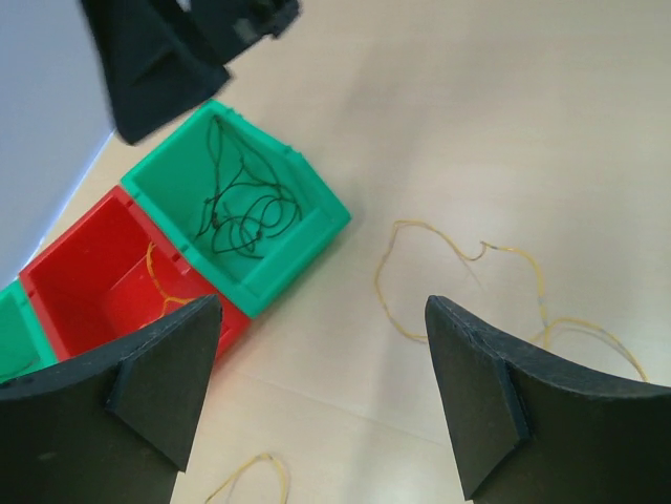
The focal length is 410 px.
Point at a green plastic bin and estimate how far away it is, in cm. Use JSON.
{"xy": [276, 215], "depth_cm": 40.5}
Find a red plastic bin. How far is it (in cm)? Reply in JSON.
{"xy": [91, 289], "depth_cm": 40.7}
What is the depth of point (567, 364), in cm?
8.3
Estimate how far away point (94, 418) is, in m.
0.07
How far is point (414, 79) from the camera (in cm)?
43.9
